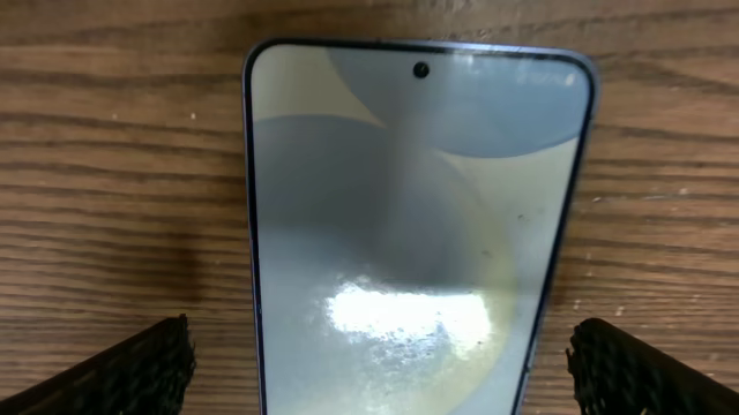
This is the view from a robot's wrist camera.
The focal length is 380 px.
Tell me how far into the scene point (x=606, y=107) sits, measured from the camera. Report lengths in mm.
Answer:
About 89 millimetres
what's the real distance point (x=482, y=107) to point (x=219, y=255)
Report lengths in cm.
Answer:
About 7.8 centimetres
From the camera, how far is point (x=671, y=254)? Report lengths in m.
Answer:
About 0.101 metres
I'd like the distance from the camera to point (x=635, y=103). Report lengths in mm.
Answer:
About 88 millimetres
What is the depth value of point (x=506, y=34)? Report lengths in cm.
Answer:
About 8.3 centimetres
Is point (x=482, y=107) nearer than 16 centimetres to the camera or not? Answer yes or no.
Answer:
Yes
